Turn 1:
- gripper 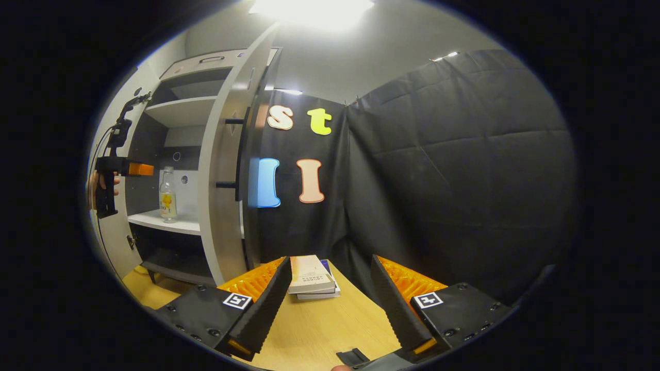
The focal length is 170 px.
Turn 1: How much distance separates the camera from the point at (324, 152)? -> 108.3 centimeters.
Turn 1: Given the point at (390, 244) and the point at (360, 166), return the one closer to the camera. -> The point at (390, 244).
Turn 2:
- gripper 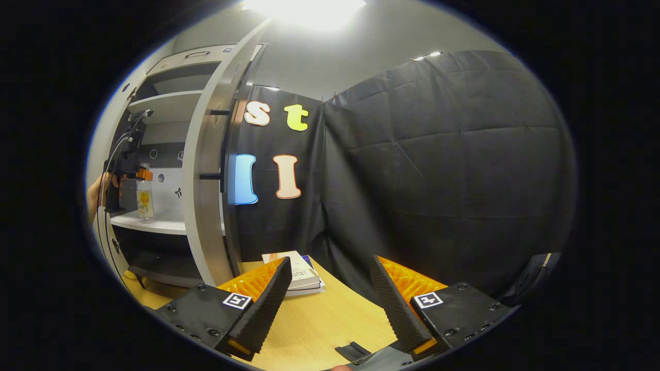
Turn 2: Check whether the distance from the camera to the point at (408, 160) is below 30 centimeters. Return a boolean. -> False
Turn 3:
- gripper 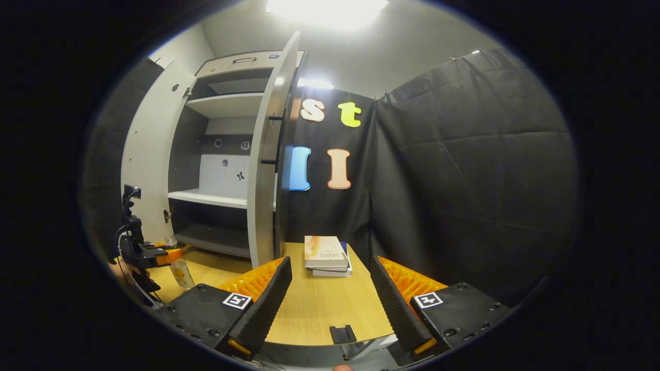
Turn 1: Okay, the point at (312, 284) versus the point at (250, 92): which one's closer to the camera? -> The point at (250, 92).
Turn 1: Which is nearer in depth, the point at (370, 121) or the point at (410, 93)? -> The point at (410, 93).
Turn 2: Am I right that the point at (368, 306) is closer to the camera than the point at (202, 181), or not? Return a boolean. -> False
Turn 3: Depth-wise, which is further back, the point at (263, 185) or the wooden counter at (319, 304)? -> The wooden counter at (319, 304).
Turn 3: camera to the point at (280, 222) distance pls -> 53.2 centimeters.
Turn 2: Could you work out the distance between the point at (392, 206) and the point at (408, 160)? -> 26.0 centimeters.
